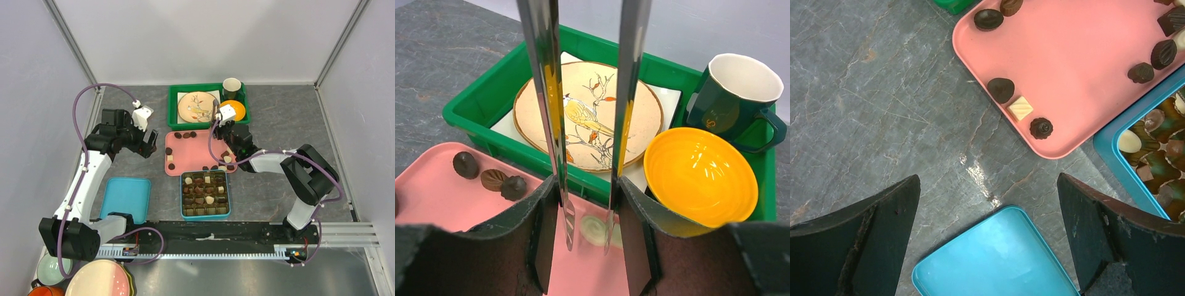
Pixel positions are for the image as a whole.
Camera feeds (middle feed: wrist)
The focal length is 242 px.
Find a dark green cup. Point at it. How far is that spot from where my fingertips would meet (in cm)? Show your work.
Where the fingertips would meet: pixel (588, 182), depth ≈ 14.9 cm
Dark green cup: pixel (734, 98), depth ≈ 25.4 cm
Forward = object depth - fingertip depth = 25.4 - 14.9 = 10.5 cm
Right of the fingertips ≈ 15.4 cm
Down from the fingertips ≈ -7.3 cm
Distance = sqrt(forward^2 + right^2 + down^2) = sqrt(10.5^2 + 15.4^2 + (-7.3)^2) = 20.0 cm
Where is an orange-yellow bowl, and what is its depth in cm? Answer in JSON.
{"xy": [700, 175], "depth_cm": 28.8}
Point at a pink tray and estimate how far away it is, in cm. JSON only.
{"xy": [432, 191], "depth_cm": 27.8}
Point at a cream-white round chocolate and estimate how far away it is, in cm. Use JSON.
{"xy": [593, 229], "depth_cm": 25.6}
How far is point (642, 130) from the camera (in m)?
0.33
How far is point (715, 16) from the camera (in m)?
0.36
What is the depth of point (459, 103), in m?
0.28
